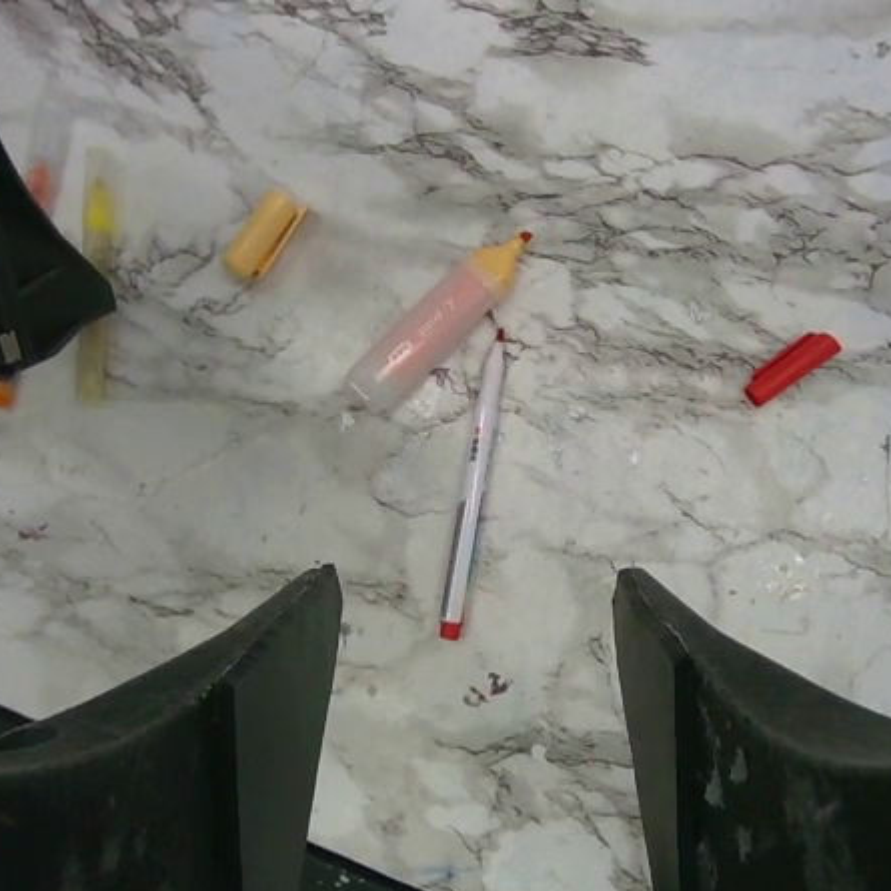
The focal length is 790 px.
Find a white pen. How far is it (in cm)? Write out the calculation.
Pixel: (473, 491)
Edges: (448, 639), (501, 330)
Apparent size = √((501 − 448)² + (639 − 330)²) = 314 px
Real size ≈ 13.5 cm
Distance from the camera = focal length × real size / apparent size = 790 × 13.5 / 314 = 34.0 cm
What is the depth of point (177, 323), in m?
0.36
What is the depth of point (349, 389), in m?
0.35
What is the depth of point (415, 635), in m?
0.34
